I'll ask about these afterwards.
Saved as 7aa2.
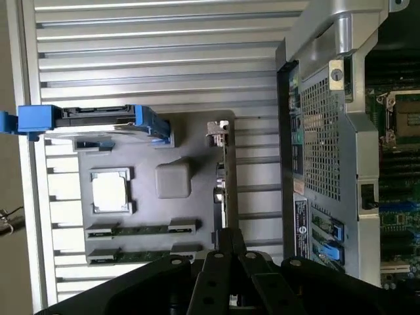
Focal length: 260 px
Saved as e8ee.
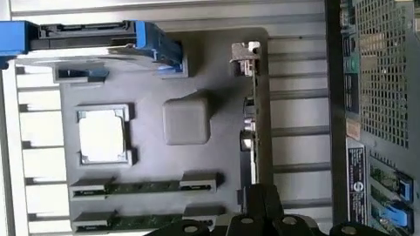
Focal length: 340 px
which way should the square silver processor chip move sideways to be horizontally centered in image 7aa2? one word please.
right
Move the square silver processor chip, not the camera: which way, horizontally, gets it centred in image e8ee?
right
